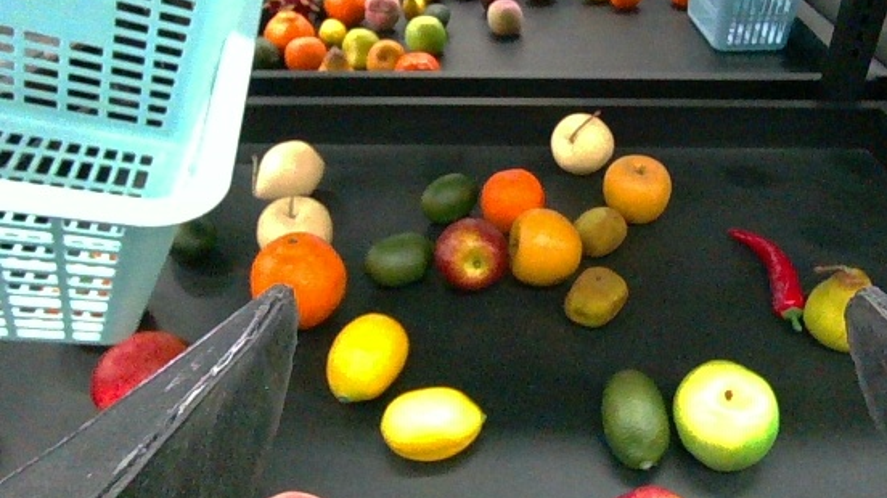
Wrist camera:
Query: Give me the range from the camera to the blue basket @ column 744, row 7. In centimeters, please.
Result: 127.7 cm.
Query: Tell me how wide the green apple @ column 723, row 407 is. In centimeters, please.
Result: 8.3 cm.
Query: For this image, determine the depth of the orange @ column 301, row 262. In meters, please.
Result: 0.645 m.
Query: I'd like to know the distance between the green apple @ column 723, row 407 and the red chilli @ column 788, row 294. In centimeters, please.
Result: 21.0 cm.
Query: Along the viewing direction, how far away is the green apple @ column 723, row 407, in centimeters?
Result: 51.9 cm.
